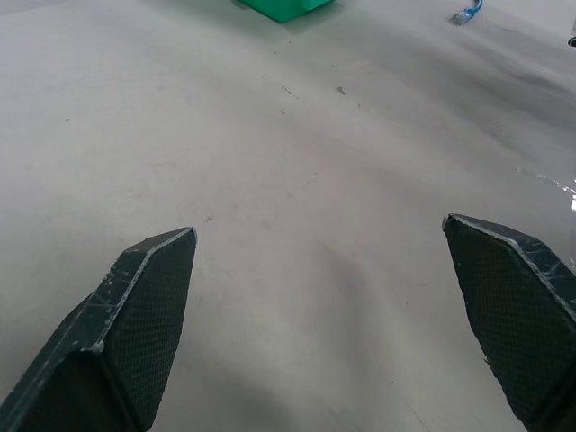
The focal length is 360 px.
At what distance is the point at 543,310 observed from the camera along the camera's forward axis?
0.204 ft

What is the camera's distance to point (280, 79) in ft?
0.704

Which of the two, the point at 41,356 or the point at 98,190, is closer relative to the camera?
the point at 41,356

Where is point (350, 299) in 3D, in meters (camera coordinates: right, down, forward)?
(0.023, 0.030, 0.130)

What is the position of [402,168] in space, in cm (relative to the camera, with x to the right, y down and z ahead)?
(5.9, -2.5, 18.2)

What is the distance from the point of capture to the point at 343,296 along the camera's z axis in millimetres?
130

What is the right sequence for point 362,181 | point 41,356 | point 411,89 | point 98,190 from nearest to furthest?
point 41,356 → point 98,190 → point 362,181 → point 411,89

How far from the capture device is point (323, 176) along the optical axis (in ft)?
0.548

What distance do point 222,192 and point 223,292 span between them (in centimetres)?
4.7

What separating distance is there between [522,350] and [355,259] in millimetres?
76

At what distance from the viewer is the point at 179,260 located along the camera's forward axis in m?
0.088

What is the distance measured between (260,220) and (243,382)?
6.2 centimetres

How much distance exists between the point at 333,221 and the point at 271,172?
0.037 meters

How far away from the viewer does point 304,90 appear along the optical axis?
21.2cm

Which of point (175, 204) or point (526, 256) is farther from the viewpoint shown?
point (175, 204)

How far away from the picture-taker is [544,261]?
0.218ft

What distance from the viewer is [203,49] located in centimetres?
22.0

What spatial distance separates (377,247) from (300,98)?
0.346ft

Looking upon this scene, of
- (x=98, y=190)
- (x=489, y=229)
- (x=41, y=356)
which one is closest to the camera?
(x=41, y=356)

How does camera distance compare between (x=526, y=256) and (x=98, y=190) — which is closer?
(x=526, y=256)

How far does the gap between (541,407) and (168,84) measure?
0.199m

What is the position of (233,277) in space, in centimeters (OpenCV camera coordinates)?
(-1.9, 2.2, 12.7)

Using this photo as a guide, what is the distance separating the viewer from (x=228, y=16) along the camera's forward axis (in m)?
0.257
